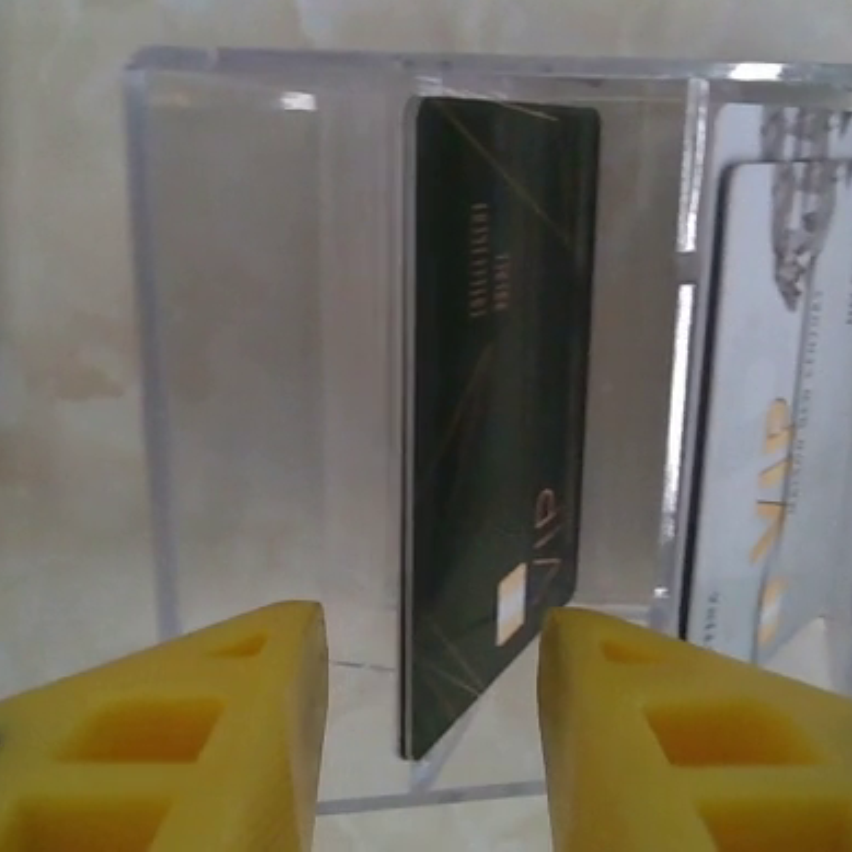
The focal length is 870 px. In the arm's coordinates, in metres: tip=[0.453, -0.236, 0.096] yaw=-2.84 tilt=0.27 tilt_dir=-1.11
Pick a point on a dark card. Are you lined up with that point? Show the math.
Dark card: at (498, 393)
Spot straight below the gripper: (439, 591)
Offset right in the picture ~ 0.007 m
Offset up in the picture ~ 0.021 m
Picture right, in the arm's axes = (cos(yaw), sin(yaw)) = (cos(-2.84), sin(-2.84)) = (-0.955, -0.297)
Picture up, in the arm's axes = (-sin(yaw), cos(yaw)) = (0.297, -0.955)
Move = offset right * picture right + offset up * picture up = 0.007 * (-0.955, -0.297) + 0.021 * (0.297, -0.955) = (0.000, -0.022) m
Target = tip + move = (0.453, -0.236) + (0.000, -0.022) = (0.453, -0.258) m
Distance to move = sqrt(0.000**2 + (-0.022)**2) = 0.022 m
Lined up (within 0.02 m)? 0.022 >= 0.02, so no
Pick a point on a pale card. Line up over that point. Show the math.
Pale card: at (798, 415)
Spot straight below the gripper: (439, 591)
Offset right in the picture ~ 0.056 m
Offset up in the picture ~ 0.013 m
Picture right, in the arm's axes = (cos(yaw), sin(yaw)) = (cos(-2.84), sin(-2.84)) = (-0.955, -0.297)
Picture up, in the arm's axes = (-sin(yaw), cos(yaw)) = (0.297, -0.955)
Move = offset right * picture right + offset up * picture up = 0.056 * (-0.955, -0.297) + 0.013 * (0.297, -0.955) = (-0.050, -0.029) m
Target = tip + move = (0.453, -0.236) + (-0.050, -0.029) = (0.403, -0.265) m
Distance to move = sqrt((-0.050)**2 + (-0.029)**2) = 0.058 m
Lined up to begin with (within 0.02 m)? 0.058 >= 0.02, so no
